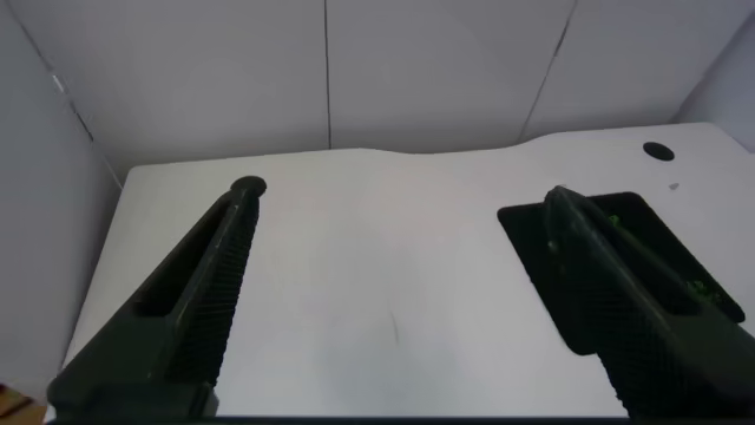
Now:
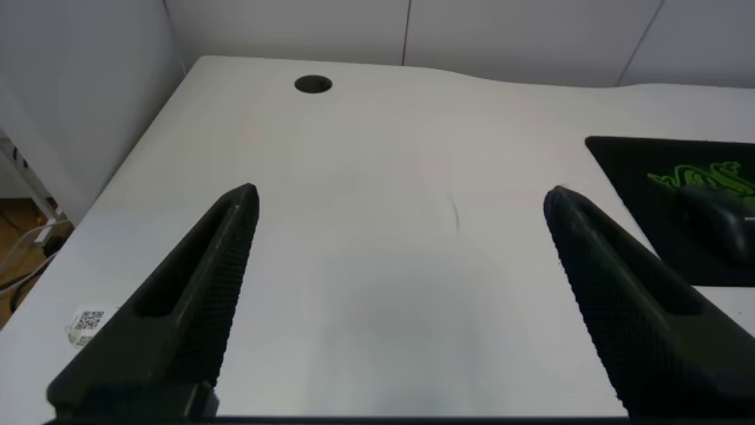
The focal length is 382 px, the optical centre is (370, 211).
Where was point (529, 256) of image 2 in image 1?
[455, 355]
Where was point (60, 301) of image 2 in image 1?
out of view
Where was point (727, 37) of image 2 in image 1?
[603, 88]
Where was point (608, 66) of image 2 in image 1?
[512, 122]
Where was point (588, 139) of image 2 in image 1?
[500, 211]
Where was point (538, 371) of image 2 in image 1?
out of view
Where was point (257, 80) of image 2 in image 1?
[192, 191]
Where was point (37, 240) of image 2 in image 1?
out of view
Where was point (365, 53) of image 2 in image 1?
[292, 138]
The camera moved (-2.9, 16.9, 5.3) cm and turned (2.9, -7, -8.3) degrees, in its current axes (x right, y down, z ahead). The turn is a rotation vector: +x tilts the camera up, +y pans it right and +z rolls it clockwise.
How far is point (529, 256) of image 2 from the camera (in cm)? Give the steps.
Match in image 1: (455, 355)
Lens distortion: small
With the camera's turn undone = (455, 355) rotated by (-2.9, 7, 8.3) degrees = (483, 398)
Disparity in y = 398 - 256 = 142 px
Pixels from centre = 398 - 211 = 187 px
Depth = (focal length × move down - pixels from centre × move ahead) / disparity = (382 × 16.9 - 187 × 5.3) / 142 = (6455.8 - 991.1) / 142 = 5464.7 / 142 = 38.5 cm
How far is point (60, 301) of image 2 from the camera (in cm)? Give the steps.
Match in image 1: out of view, so can't triangulate
Depth by eye ≈ 31.7 cm
